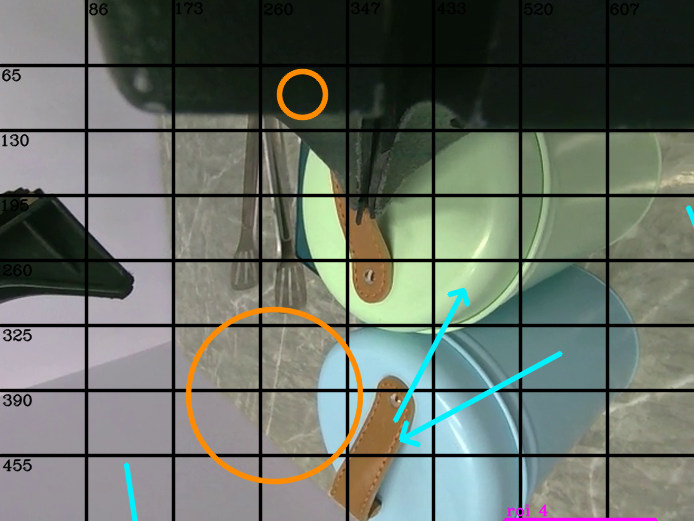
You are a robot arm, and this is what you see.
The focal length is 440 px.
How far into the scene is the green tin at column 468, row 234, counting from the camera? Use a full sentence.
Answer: Relative to the camera, the green tin at column 468, row 234 sits at a depth of 14.1 centimetres.
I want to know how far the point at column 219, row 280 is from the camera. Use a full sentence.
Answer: The camera sees the point at column 219, row 280 at a depth of 69.4 centimetres.
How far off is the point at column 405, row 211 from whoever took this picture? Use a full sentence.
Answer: From the look of it, the point at column 405, row 211 is 15.6 centimetres from the camera.
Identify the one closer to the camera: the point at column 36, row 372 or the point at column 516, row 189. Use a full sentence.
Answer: Comparing the point at column 36, row 372 and the point at column 516, row 189, the smaller distance from the camera belongs to the point at column 516, row 189.
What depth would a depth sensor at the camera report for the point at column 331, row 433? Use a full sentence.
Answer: The point at column 331, row 433 sits 22.4 centimetres from the camera.
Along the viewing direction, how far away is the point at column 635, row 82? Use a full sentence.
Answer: The point at column 635, row 82 appears at a camera distance of 3.1 centimetres.
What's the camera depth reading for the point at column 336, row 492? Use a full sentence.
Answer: From the lens, the point at column 336, row 492 is about 19.3 centimetres away.
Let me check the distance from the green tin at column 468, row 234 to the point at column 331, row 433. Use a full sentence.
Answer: From the green tin at column 468, row 234 to the point at column 331, row 433 it is 13.5 centimetres.
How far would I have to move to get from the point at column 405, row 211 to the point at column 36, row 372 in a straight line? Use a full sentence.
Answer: The vector from the point at column 405, row 211 to the point at column 36, row 372 has a length of 87.2 centimetres.
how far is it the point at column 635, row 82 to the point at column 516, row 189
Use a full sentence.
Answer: The segment joining the point at column 635, row 82 and the point at column 516, row 189 has a length of 10.8 centimetres.
